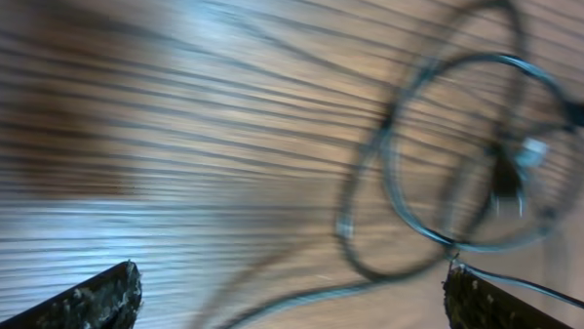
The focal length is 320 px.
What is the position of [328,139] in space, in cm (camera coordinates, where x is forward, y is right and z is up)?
(14.1, 1.6, 1.1)

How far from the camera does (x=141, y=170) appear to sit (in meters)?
0.11

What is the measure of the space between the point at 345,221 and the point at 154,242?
91 mm

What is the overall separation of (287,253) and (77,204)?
0.293 feet

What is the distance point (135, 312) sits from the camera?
9.3 centimetres

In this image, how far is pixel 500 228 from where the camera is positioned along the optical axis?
0.23 meters

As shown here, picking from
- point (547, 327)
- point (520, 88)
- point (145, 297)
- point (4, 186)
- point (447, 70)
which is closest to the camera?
point (547, 327)

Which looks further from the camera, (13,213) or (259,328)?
(259,328)

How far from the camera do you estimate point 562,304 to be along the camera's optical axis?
0.35 m

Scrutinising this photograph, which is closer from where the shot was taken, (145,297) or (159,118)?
(159,118)

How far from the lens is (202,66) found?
109 mm

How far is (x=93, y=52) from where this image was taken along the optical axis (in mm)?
95

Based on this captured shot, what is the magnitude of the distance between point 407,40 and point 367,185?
0.07m

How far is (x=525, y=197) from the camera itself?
23.4cm

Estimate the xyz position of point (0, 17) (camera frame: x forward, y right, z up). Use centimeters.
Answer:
(8.4, -7.6, 3.9)

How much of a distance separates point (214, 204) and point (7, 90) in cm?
7.2

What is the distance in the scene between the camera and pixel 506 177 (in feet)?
0.70

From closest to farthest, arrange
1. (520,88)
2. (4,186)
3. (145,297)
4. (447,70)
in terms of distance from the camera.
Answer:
(4,186) → (145,297) → (447,70) → (520,88)

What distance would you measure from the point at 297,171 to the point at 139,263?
73 millimetres

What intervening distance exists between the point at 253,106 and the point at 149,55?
39mm

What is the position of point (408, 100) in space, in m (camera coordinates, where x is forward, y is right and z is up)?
(0.153, 0.056, 0.031)

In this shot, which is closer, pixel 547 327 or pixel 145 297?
pixel 547 327

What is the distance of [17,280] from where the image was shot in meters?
0.11
